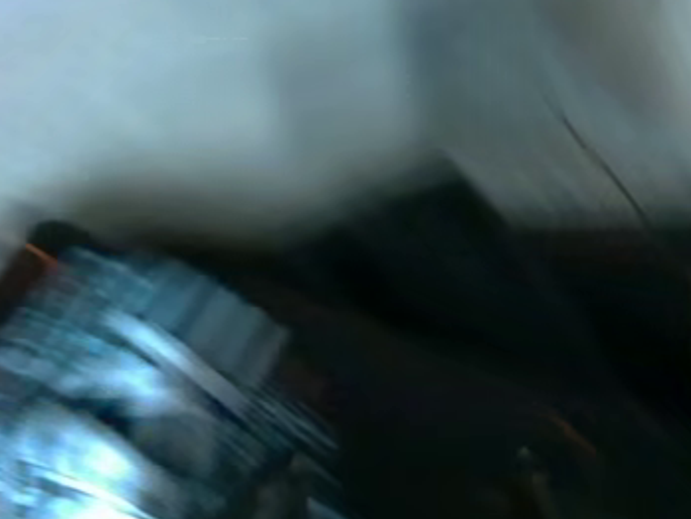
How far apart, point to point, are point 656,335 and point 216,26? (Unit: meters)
It's about 0.21 meters.
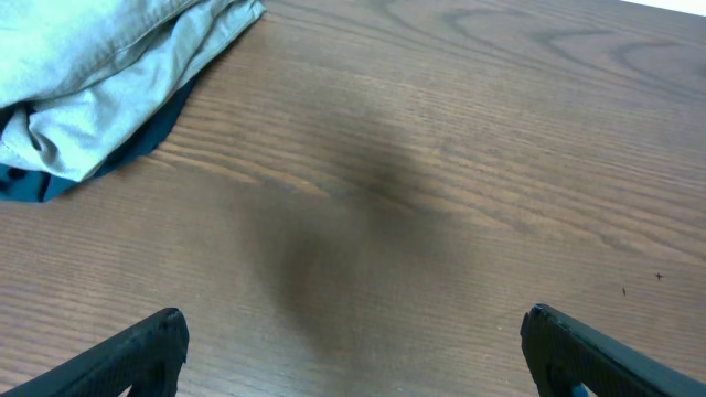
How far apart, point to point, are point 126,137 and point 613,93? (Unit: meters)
It's about 0.47 meters.
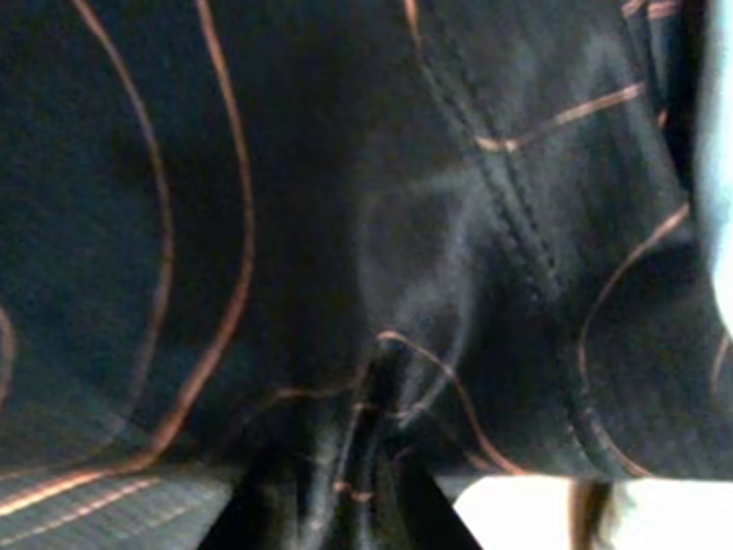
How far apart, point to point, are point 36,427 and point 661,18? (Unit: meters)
It's about 0.09 meters.
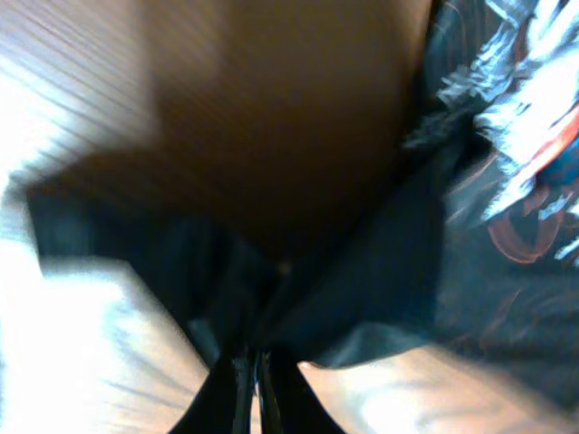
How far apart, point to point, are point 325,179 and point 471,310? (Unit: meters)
It's about 0.18 meters.
